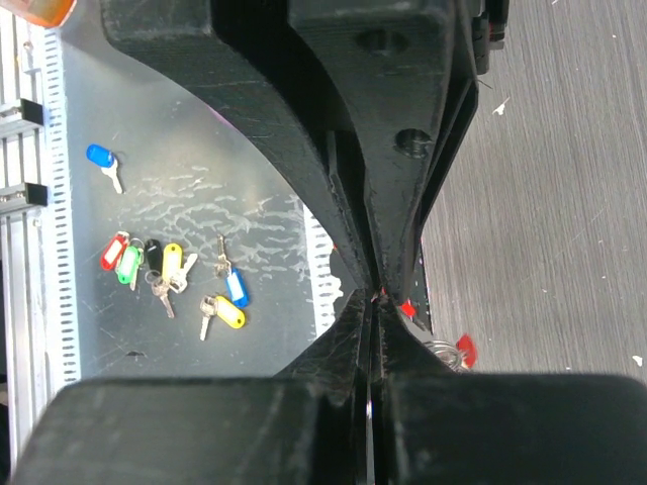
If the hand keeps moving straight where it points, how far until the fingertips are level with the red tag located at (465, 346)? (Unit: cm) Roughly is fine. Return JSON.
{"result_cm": 13}
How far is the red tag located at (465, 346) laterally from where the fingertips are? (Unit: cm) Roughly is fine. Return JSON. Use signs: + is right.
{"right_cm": 9}
